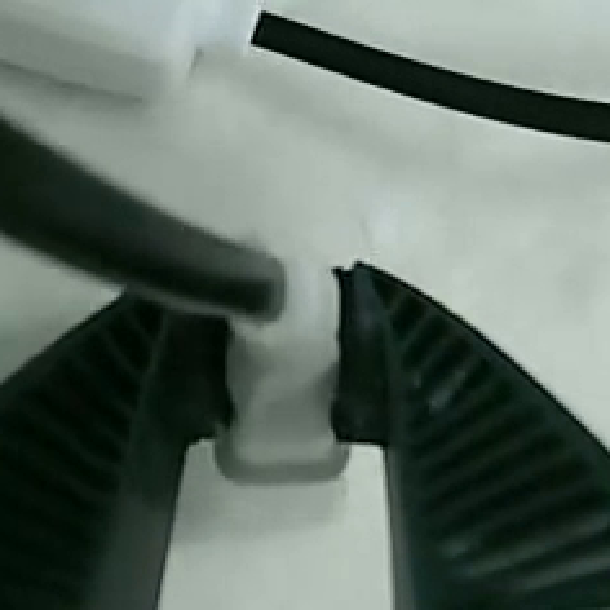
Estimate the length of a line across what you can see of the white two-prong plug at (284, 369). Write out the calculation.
Physical size ≈ 1.1 cm
Edge pixels: (228, 369), (337, 369)
Apparent size = 337 − 228 = 109 px
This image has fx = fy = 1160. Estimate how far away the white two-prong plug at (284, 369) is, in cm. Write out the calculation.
Depth = focal length × physical size / apparent size = 1160 × 1.1 / 109 = 11.7 cm
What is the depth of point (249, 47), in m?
0.16
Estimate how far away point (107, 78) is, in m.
0.15
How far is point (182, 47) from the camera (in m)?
0.15
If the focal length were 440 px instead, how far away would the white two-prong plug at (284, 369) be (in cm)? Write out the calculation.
Depth = focal length × physical size / apparent size = 440 × 1.1 / 109 = 4.4 cm
